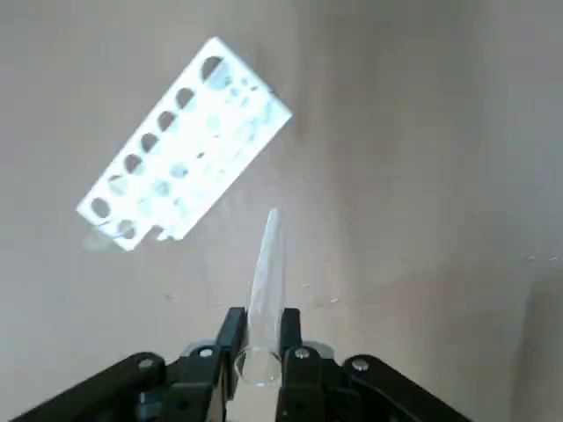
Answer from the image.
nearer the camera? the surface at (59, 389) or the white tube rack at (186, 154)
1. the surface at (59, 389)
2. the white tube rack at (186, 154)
2.
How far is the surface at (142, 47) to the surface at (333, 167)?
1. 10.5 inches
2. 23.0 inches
1.
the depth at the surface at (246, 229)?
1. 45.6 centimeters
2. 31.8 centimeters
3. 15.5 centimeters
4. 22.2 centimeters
1.
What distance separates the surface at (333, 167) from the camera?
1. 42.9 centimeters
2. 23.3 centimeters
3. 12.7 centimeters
1.
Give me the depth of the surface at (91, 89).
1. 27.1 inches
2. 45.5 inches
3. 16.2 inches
3.
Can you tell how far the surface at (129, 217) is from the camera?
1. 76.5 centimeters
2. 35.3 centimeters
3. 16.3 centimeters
2.
